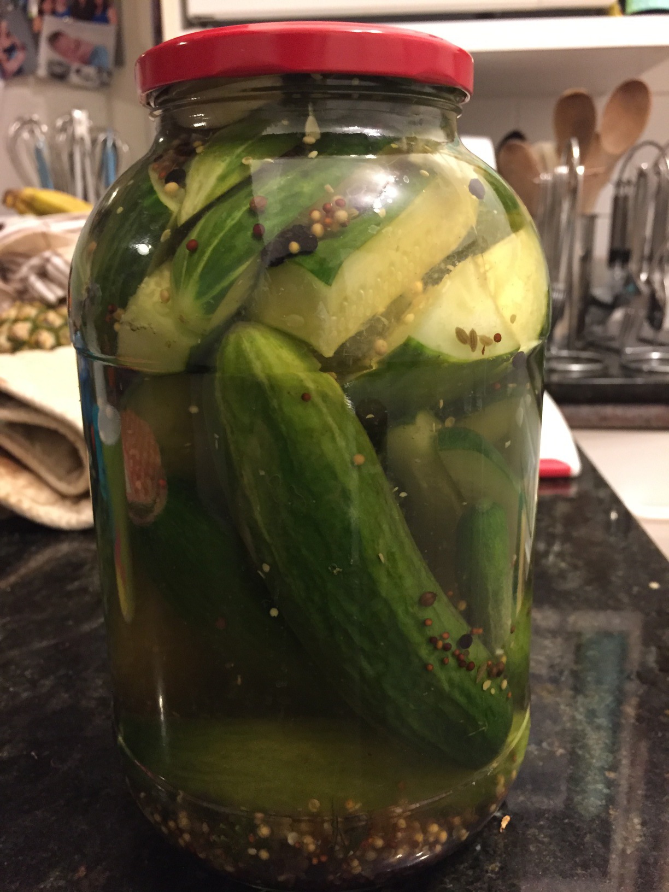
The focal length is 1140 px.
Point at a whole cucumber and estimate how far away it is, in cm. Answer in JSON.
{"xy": [346, 551], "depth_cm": 36.3}
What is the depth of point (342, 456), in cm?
35.8
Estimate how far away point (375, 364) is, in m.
0.354
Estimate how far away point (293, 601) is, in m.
0.366
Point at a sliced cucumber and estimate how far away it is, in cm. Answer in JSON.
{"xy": [368, 269], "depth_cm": 35.2}
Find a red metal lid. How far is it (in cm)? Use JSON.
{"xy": [307, 53], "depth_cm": 35.0}
